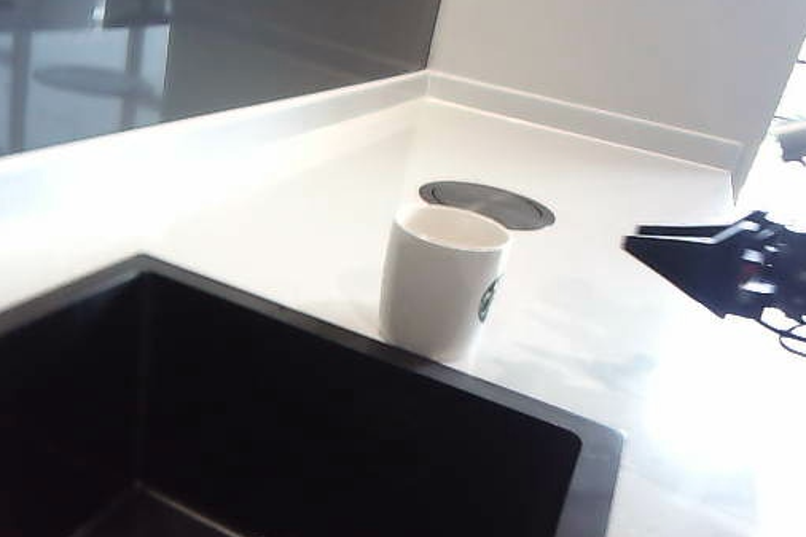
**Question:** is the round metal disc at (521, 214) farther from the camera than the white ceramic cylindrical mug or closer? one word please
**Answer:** farther

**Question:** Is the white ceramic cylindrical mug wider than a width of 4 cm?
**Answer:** Yep

